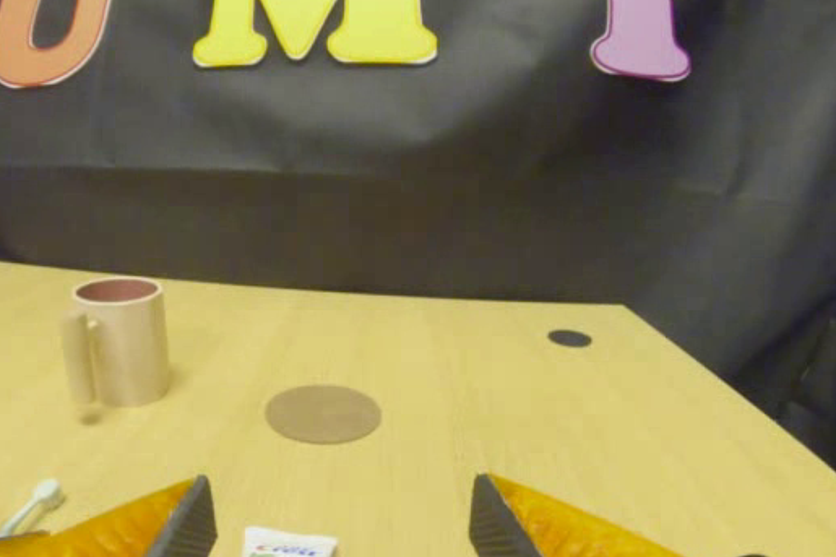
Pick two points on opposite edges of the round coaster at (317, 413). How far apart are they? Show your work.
Actual size ≈ 9.3 cm
Edge pixels: (265, 414), (380, 414)
Size in the image = 380 - 265 = 115 px
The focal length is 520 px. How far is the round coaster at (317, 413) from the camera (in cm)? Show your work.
Depth = focal length × actual size / size in the image = 520 × 9.3 / 115 = 42.1 cm
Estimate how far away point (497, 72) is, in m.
0.624
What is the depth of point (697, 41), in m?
0.552
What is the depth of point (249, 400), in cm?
41.6
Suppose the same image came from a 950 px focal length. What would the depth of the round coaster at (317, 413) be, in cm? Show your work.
Depth = focal length × actual size / size in the image = 950 × 9.3 / 115 = 76.8 cm
